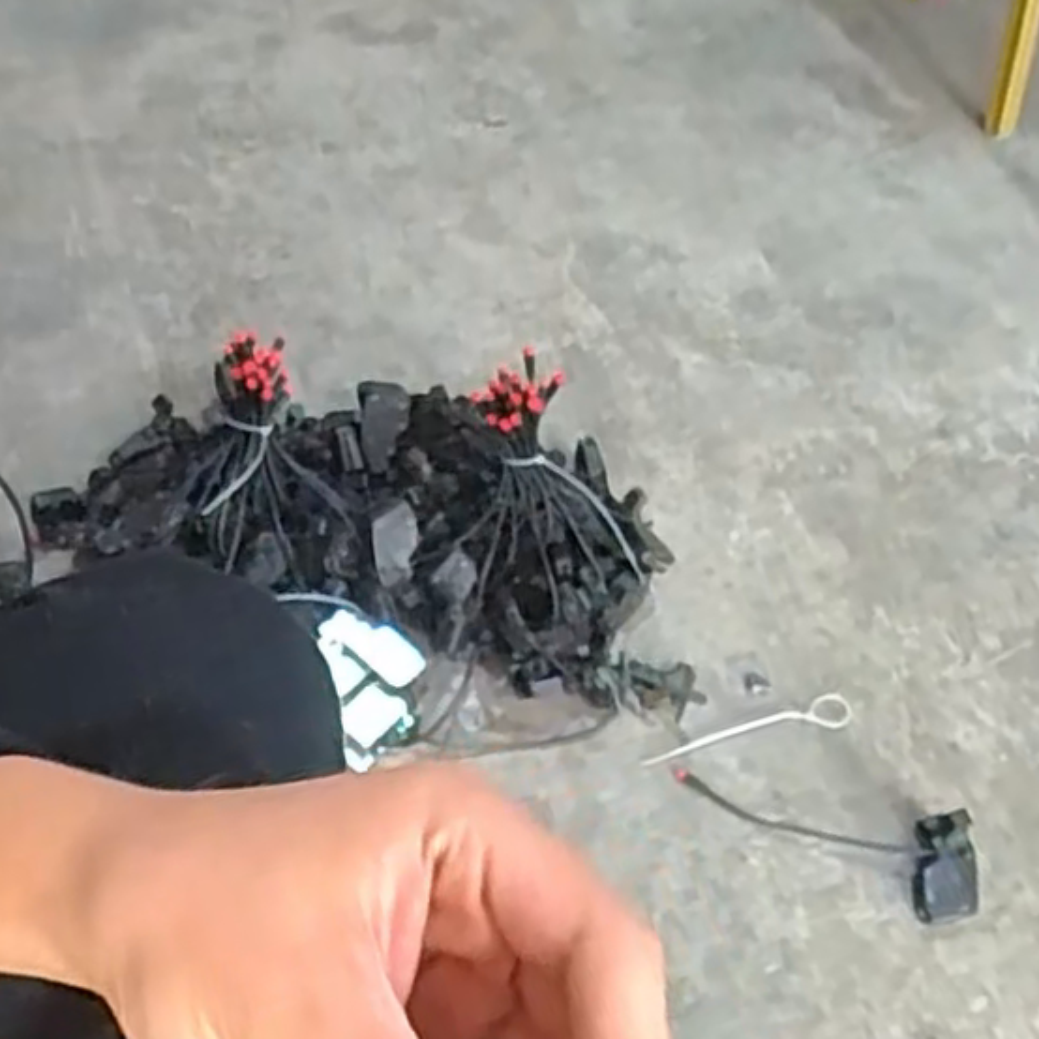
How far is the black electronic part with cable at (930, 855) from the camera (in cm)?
87.1
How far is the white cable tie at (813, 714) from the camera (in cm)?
93.1
